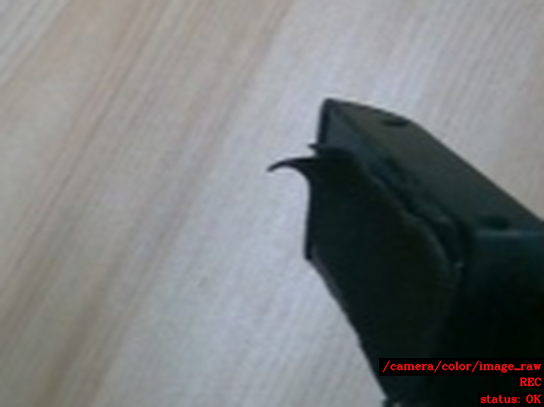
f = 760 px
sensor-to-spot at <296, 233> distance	7 inches
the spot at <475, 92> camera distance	8 inches
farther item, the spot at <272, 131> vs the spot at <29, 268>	The spot at <272, 131>
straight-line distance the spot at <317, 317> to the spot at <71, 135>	3 inches
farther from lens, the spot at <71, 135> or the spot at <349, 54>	The spot at <349, 54>
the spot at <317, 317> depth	7 inches
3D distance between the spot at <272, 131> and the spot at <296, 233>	1 inch
